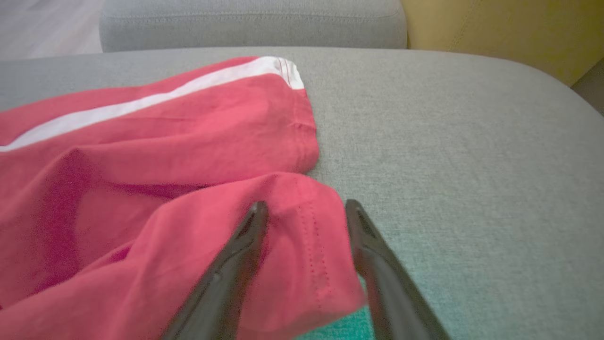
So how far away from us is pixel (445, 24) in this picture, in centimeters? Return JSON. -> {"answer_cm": 35.7}
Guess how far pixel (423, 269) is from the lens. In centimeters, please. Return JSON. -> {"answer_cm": 12.2}
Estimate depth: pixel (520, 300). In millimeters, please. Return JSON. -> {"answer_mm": 117}
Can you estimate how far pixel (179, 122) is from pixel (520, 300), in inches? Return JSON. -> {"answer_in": 8.2}
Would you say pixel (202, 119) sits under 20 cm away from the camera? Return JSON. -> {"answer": true}
